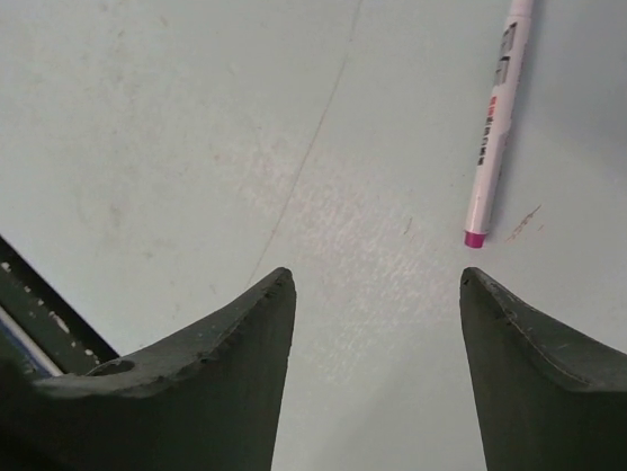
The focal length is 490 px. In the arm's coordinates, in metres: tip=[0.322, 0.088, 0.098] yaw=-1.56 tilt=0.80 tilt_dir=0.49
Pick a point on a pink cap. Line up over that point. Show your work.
Pink cap: at (474, 237)
Spot straight below the gripper: (461, 222)
Offset right in the picture ≈ 0.008 m
Offset up in the picture ≈ -0.005 m
Picture right, in the arm's axes = (cos(yaw), sin(yaw)) = (cos(-1.56), sin(-1.56)) = (0.011, -1.000)
Picture up, in the arm's axes = (-sin(yaw), cos(yaw)) = (1.000, 0.011)
Move = offset right × picture right + offset up × picture up = 0.008 × (0.011, -1.000) + (-0.005) × (1.000, 0.011) = (-0.005, -0.008) m
Target = tip + move = (0.322, 0.088) + (-0.005, -0.008) = (0.317, 0.080) m
Distance to move = √((-0.005)² + (-0.008)²) = 0.009 m
Lined up to begin with (within 0.02 m)? 0.009 < 0.02, so yes
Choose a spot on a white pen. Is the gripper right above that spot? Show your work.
White pen: at (521, 8)
Spot straight below the gripper: (461, 222)
Offset right in the picture ≈ 0.026 m
Offset up in the picture ≈ 0.092 m
Picture right, in the arm's axes = (cos(yaw), sin(yaw)) = (cos(-1.56), sin(-1.56)) = (0.011, -1.000)
Picture up, in the arm's axes = (-sin(yaw), cos(yaw)) = (1.000, 0.011)
Move = offset right × picture right + offset up × picture up = 0.026 × (0.011, -1.000) + 0.092 × (1.000, 0.011) = (0.092, -0.025) m
Target = tip + move = (0.322, 0.088) + (0.092, -0.025) = (0.414, 0.063) m
Distance to move = √(0.092² + (-0.025)²) = 0.095 m
Lined up (within 0.02 m)? 0.095 ≥ 0.02, so no
